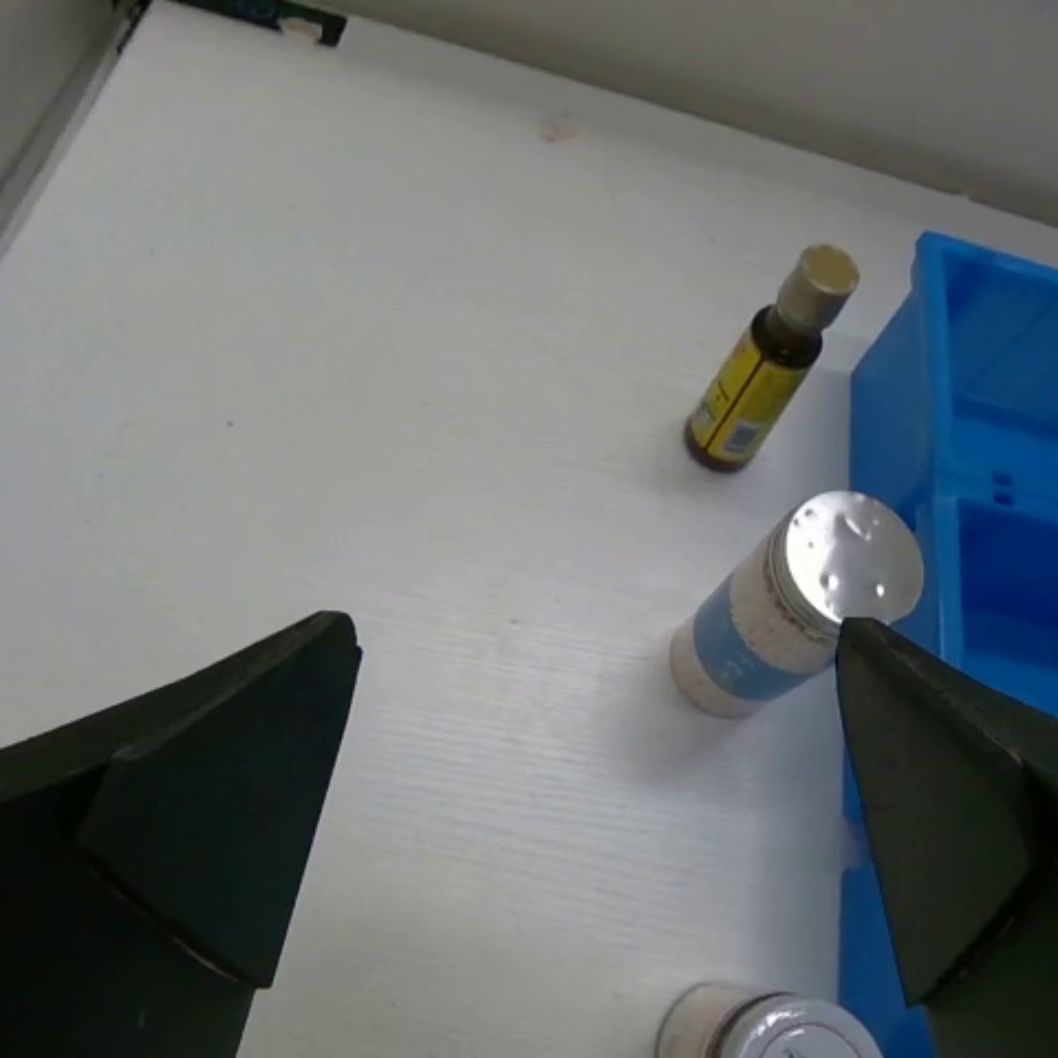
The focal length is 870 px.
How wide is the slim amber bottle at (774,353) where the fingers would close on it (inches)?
Something like 1.4 inches.
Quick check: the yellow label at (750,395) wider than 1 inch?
yes
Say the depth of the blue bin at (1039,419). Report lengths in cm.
The camera is 57.2 centimeters from the blue bin at (1039,419).
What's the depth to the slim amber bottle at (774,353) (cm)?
I'd estimate 41.1 centimeters.
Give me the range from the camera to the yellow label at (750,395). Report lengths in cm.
It's roughly 43.6 centimeters from the lens.
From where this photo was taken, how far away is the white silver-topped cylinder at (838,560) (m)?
Somewhere near 0.321 meters.
